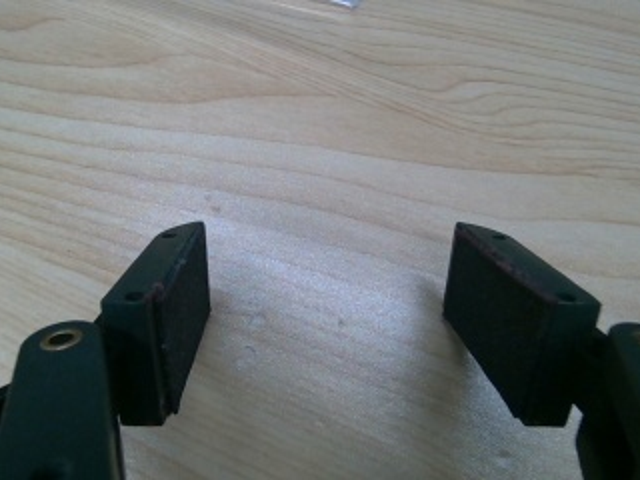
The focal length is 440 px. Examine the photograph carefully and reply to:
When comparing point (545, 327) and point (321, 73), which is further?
point (321, 73)

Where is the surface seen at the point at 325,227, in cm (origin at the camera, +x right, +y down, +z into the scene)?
(0.1, -0.4, 12.6)

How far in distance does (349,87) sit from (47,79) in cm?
10.6

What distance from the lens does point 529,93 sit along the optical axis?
0.509ft

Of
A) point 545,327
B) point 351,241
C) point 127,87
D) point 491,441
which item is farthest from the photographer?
point 127,87

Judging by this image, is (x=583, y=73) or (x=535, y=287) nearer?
(x=535, y=287)

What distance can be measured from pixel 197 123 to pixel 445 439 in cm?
11.6

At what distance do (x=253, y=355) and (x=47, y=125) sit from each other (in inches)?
4.07

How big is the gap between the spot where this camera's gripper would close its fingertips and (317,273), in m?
0.007

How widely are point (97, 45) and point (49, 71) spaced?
0.020 metres

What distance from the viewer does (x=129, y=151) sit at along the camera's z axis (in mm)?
134

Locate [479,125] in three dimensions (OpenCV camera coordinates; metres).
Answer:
(0.052, -0.038, 0.147)

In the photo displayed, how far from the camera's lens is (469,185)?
0.135 m

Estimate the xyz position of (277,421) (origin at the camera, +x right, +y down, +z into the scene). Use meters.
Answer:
(-0.010, 0.042, 0.100)

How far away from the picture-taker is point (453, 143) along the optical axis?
5.62 inches

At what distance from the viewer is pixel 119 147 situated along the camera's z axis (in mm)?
134

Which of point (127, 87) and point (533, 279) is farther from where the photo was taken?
point (127, 87)

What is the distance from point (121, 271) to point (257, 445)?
0.058m

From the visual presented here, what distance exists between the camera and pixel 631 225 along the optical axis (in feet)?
0.436

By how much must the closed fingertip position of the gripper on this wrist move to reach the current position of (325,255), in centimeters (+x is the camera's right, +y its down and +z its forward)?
(-0.1, -0.2, 0.9)

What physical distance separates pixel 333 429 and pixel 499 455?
38 millimetres

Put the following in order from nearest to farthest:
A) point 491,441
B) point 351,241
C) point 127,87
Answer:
point 491,441 → point 351,241 → point 127,87

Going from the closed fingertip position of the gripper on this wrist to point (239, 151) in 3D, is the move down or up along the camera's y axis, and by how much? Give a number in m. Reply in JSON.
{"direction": "up", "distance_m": 0.035}

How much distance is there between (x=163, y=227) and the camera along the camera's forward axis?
122 millimetres

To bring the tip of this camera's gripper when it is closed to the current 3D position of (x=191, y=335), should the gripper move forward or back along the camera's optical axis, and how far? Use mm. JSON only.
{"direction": "back", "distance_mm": 33}

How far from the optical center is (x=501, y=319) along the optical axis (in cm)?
8.0

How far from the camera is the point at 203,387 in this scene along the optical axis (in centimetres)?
10.3
